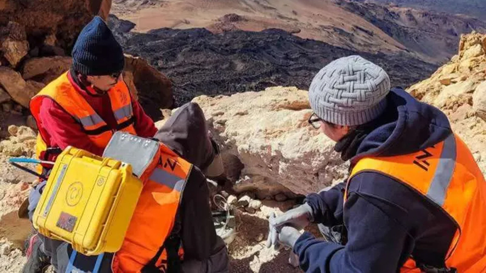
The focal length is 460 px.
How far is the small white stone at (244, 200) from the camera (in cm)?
327.0
